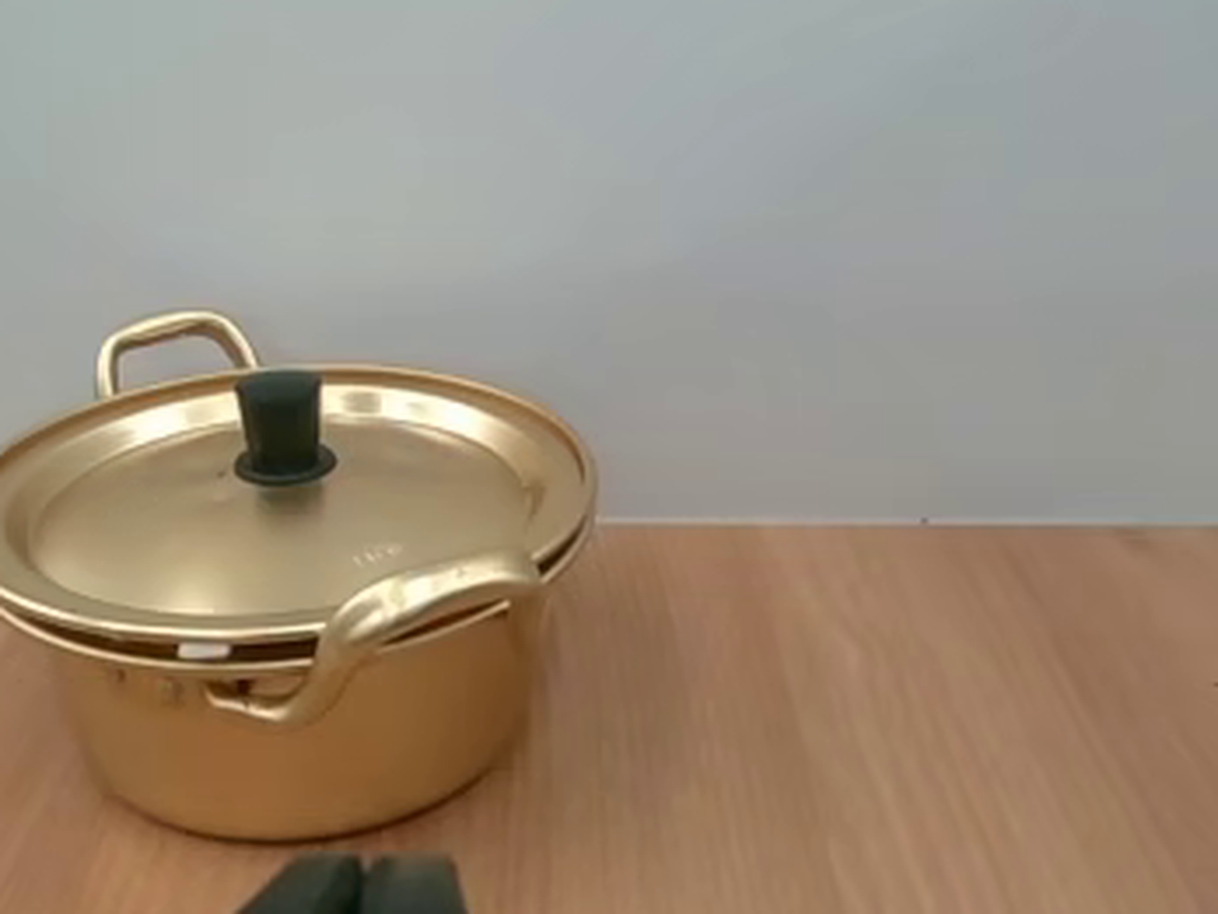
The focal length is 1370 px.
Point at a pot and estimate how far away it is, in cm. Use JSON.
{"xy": [278, 579], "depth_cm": 31.6}
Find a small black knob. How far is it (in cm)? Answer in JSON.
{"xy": [278, 404], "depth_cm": 35.6}
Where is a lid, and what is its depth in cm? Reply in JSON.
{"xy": [201, 509], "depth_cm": 34.9}
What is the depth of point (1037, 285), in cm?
45.5
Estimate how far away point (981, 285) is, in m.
0.46
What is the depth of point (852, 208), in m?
0.44
